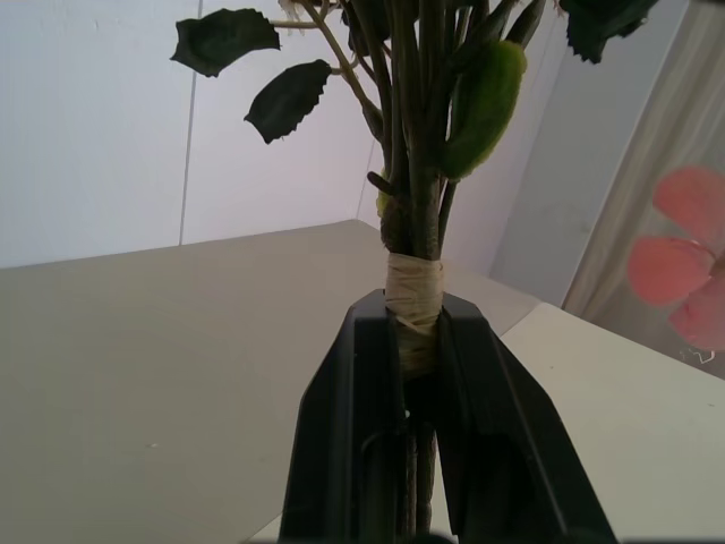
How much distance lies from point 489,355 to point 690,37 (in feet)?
4.993

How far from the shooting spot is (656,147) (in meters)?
1.272

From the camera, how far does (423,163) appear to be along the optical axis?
0.241 ft

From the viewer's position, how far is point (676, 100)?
121.1cm

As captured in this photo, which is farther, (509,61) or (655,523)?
(655,523)

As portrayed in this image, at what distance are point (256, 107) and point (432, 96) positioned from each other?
0.183 ft

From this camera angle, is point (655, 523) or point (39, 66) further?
point (39, 66)

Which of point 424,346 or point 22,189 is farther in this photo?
point 22,189

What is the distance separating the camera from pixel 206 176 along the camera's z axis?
0.616 m

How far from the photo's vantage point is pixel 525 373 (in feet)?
0.222

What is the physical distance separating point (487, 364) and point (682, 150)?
4.922 ft

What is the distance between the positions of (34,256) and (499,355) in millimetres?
563

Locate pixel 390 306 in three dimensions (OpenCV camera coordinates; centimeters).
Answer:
(0.5, 0.6, 8.1)

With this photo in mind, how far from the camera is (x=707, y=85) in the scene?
1164 millimetres

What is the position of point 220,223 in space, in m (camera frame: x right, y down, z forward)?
(-0.216, -0.078, 0.668)

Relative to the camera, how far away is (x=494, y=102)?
0.070m

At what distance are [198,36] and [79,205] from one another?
48.4 cm

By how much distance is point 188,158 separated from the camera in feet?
1.907

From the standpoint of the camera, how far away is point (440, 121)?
0.242 ft

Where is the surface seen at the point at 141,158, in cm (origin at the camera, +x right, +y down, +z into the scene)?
(-26.8, -14.1, 53.0)

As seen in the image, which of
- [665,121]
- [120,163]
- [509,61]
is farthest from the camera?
[665,121]

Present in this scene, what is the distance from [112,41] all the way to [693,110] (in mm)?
1386

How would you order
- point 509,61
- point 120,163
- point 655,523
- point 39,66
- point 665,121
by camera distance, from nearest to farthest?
point 509,61 < point 655,523 < point 39,66 < point 120,163 < point 665,121
